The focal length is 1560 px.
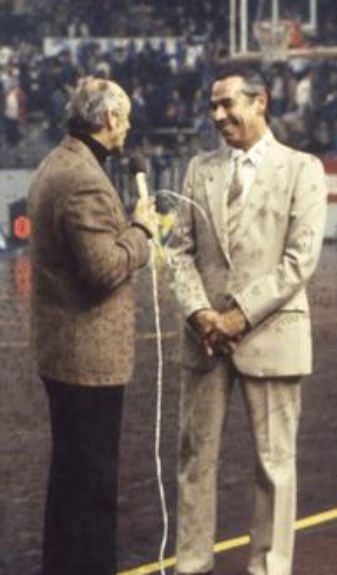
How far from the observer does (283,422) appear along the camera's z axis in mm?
6003

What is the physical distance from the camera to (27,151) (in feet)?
92.3

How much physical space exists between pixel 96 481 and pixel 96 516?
144 mm

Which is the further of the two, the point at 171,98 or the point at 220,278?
the point at 171,98

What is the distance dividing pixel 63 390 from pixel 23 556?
1.43 metres

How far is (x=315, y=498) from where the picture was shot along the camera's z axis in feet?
25.9

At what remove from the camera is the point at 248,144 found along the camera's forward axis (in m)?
5.98

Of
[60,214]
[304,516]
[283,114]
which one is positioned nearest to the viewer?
[60,214]

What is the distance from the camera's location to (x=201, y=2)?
35.0 meters

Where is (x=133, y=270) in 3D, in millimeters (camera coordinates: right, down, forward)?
(-125, -62, 5585)

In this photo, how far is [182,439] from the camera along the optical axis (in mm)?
6176

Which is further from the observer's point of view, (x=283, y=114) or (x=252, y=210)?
(x=283, y=114)

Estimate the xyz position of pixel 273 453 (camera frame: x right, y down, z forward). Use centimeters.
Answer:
(40, 64, 598)

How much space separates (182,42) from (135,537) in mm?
26163

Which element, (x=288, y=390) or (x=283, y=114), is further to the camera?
(x=283, y=114)

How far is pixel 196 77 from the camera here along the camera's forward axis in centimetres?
3153

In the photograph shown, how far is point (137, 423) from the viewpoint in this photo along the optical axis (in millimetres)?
10049

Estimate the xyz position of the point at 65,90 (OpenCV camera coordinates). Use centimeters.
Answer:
(-197, -377, 2986)

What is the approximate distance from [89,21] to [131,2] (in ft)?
4.08

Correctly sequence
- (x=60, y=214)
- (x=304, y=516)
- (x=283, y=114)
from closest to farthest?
(x=60, y=214) → (x=304, y=516) → (x=283, y=114)

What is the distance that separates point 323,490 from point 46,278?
9.37ft

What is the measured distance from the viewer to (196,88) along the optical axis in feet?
103

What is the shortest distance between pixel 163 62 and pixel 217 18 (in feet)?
11.9
